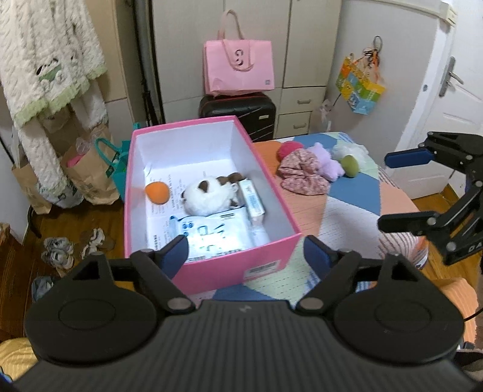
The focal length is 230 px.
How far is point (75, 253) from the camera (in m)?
0.915
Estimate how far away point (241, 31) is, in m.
0.899
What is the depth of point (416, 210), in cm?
42.1
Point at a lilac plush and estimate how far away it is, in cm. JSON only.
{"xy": [331, 169], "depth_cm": 45.8}
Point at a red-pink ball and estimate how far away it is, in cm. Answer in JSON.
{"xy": [287, 147], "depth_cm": 49.4}
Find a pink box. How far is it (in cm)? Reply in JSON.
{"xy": [177, 154], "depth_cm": 45.3}
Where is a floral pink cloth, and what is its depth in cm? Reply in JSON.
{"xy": [297, 169], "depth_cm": 44.4}
